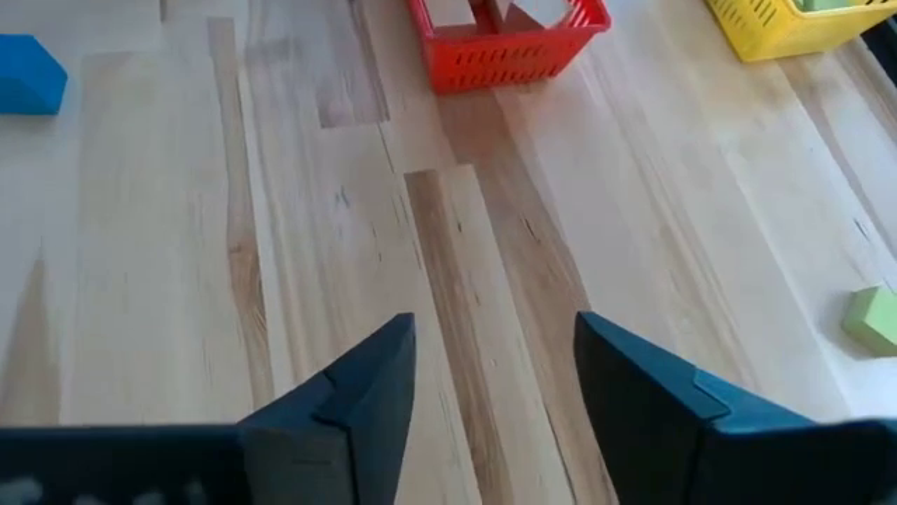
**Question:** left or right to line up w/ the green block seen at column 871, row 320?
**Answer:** right

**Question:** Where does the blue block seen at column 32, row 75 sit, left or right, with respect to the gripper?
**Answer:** left

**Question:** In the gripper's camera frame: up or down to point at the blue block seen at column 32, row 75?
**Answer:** up

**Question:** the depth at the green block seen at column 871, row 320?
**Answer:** 270 millimetres

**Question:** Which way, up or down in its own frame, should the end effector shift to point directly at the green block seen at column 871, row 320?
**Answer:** down

